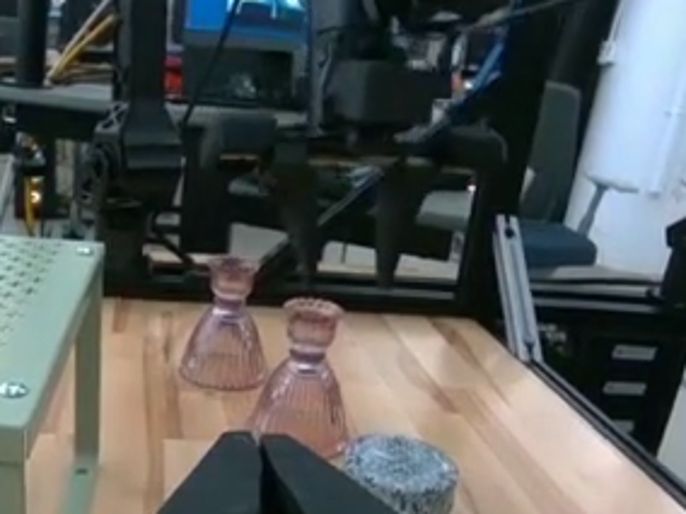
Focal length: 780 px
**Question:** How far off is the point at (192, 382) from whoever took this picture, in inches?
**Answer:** Depth: 21.5in.

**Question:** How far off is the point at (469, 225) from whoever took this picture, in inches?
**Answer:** Depth: 30.4in.

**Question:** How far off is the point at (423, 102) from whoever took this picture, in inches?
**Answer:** Depth: 19.8in.

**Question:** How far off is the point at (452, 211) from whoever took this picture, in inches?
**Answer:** Depth: 36.2in.

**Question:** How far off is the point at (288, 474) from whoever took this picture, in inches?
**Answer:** Depth: 3.5in.

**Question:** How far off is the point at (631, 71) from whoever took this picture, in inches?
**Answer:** Depth: 139.4in.

